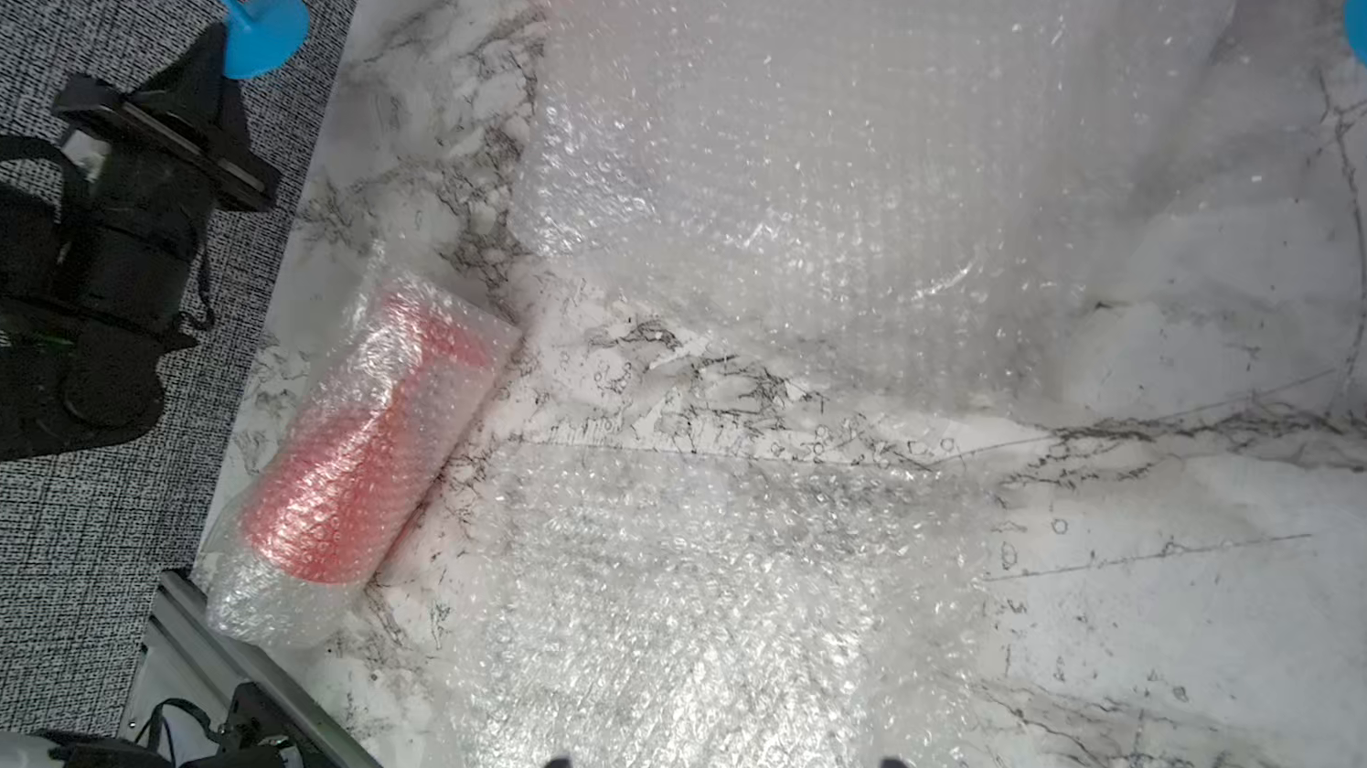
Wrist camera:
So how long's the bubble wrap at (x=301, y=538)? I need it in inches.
approx. 10.1 inches
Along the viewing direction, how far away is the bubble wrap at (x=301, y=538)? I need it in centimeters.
approx. 39.2 centimeters
